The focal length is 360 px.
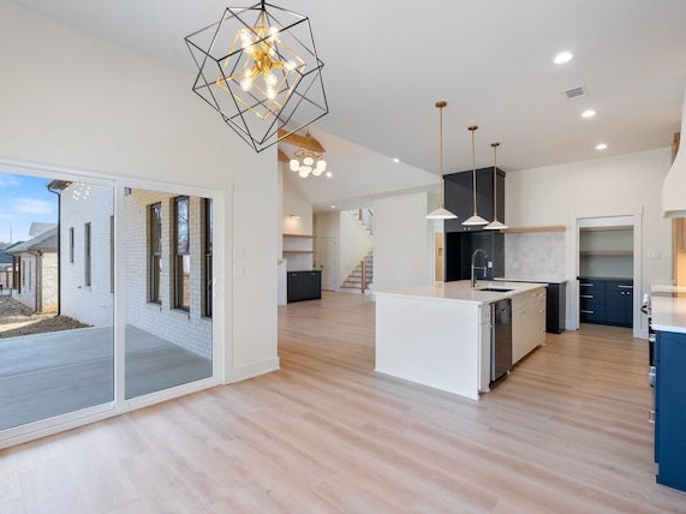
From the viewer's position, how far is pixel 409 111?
4.05 meters

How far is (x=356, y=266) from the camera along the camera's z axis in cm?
1303

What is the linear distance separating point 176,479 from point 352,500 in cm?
104

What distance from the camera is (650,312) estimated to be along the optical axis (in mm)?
2678

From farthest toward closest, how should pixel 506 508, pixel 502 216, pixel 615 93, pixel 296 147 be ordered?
pixel 296 147 > pixel 502 216 > pixel 615 93 > pixel 506 508

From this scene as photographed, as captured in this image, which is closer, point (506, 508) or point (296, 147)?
point (506, 508)

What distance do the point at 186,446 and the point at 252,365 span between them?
1376 mm

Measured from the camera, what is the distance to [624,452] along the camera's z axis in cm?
241

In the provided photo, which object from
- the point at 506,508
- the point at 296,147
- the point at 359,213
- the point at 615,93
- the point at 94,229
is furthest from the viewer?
the point at 359,213

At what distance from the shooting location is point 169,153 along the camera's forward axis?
315cm

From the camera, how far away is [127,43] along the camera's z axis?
2.82 m

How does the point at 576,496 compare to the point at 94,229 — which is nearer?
the point at 576,496

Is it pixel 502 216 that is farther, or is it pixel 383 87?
pixel 502 216

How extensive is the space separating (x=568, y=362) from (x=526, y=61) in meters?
3.40

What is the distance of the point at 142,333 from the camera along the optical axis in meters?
3.40

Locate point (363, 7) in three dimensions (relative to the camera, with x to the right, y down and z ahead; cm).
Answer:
(13, -167, 238)

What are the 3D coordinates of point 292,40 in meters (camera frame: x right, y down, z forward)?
(-0.40, -1.73, 2.82)

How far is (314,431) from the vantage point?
2645 millimetres

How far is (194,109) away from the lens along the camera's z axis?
10.9 ft

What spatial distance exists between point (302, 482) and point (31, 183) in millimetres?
2869

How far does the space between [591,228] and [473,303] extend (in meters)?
5.16

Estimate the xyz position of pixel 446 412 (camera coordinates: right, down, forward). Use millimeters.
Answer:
(856, 1295, 2992)

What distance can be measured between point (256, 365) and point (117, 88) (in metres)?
2.87
